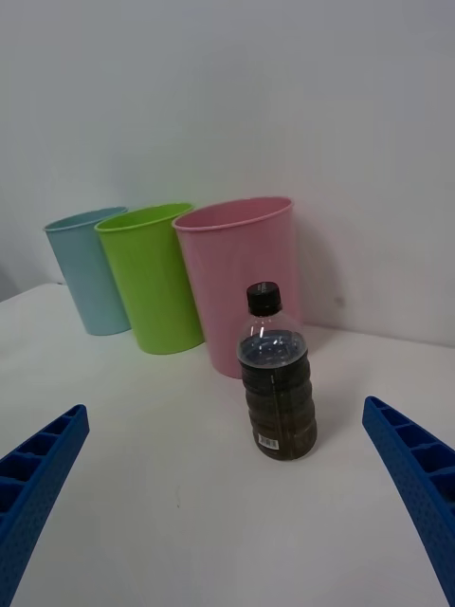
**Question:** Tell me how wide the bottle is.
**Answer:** 2.5 in.

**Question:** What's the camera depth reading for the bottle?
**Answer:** 13.3 in.

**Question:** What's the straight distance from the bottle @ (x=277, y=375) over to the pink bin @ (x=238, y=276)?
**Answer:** 5.9 in.

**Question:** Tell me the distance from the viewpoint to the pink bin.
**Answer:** 17.6 in.

